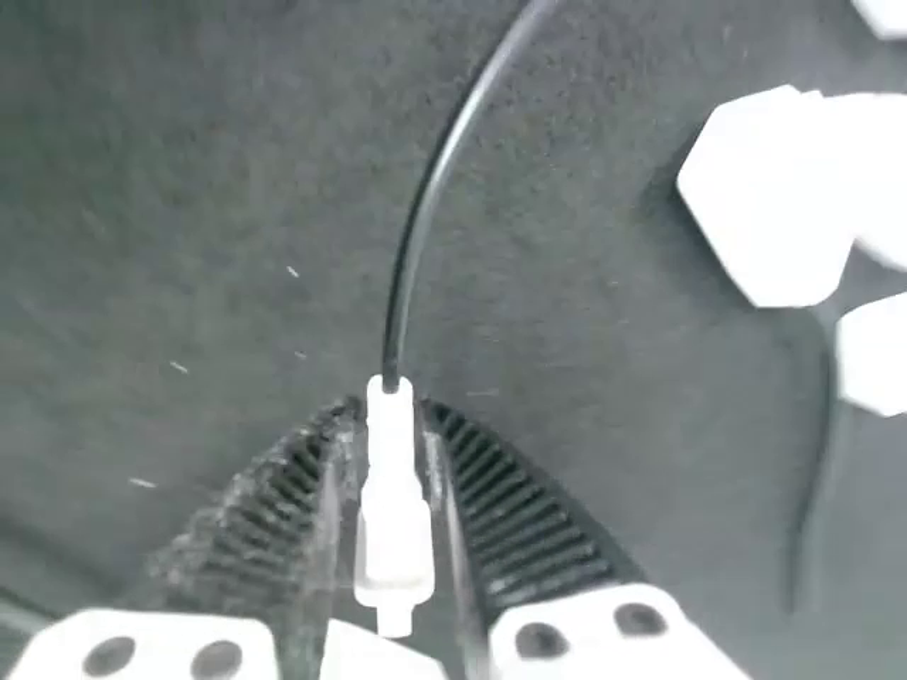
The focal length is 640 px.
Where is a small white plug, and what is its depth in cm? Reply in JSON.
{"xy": [390, 496], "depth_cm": 12.0}
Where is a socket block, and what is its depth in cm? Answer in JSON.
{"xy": [773, 193], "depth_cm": 15.0}
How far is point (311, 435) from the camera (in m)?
0.115
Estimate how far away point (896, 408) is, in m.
0.195
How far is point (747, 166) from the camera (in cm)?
14.7
